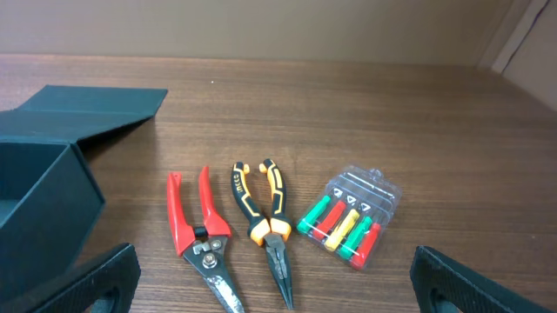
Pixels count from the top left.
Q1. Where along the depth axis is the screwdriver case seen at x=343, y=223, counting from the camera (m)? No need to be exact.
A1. roughly 0.28 metres

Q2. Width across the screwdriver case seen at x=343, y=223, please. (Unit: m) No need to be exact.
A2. roughly 0.07 metres

